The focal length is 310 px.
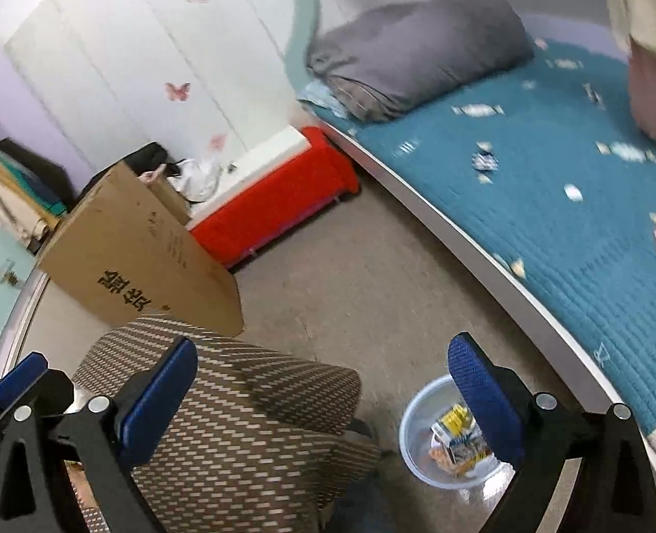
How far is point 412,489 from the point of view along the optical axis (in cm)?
66.9

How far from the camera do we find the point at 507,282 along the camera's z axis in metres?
0.524

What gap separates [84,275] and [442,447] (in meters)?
1.271

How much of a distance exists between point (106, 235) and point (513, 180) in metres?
1.186

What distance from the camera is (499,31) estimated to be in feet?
2.653

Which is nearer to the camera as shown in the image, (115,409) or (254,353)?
(115,409)

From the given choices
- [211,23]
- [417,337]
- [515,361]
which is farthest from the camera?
[211,23]

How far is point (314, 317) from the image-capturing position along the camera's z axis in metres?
1.200

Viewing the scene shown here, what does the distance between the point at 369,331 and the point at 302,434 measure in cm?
83.4

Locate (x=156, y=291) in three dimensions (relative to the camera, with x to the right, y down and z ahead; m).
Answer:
(-0.645, 0.102, 1.056)

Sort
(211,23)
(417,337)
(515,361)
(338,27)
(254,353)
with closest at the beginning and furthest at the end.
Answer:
1. (254,353)
2. (515,361)
3. (417,337)
4. (211,23)
5. (338,27)

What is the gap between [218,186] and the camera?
1.403 m

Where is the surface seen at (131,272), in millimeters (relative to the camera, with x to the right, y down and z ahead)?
(-706, 30, 971)

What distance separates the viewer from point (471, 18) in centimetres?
80.5

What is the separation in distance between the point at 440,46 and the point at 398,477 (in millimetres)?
1372

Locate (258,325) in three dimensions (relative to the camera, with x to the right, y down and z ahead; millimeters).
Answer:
(-293, 253, 1296)

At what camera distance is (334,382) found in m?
0.433

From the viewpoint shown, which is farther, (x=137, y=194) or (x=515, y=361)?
(x=137, y=194)

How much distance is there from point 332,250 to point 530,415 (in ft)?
4.310

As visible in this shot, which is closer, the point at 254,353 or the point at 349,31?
the point at 254,353

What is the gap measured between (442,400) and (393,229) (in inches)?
30.76

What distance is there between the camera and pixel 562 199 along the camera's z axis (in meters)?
0.509

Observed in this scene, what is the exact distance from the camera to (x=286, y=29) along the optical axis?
1196 mm
